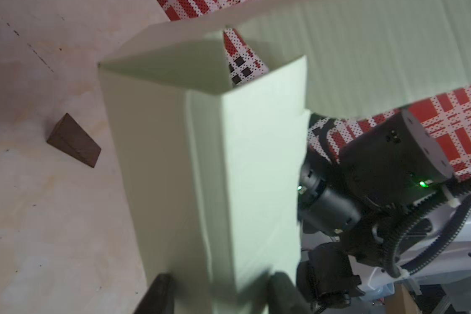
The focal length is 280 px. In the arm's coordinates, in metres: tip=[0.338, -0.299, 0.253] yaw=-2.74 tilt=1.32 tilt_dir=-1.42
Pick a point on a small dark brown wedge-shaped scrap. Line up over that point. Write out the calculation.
Small dark brown wedge-shaped scrap: pixel (68, 137)
Going straight down, the gripper lands at: (218, 292)
Gap right in the picture ≈ -0.022 m
Gap up in the picture ≈ 0.188 m
Picture right, in the arm's axes = (cos(yaw), sin(yaw)) = (cos(-2.74), sin(-2.74)) = (-0.920, -0.391)
Picture up, in the arm's axes = (-sin(yaw), cos(yaw)) = (0.391, -0.920)
Move = gap right × picture right + gap up × picture up = -0.022 × (-0.920, -0.391) + 0.188 × (0.391, -0.920) = (0.094, -0.164) m
Goal = tip + move = (0.338, -0.299) + (0.094, -0.164) = (0.432, -0.463) m
Distance to move = √(0.094² + (-0.164)²) = 0.189 m
Lined up before moving (within 0.02 m)? 0.189 ≥ 0.02, so no
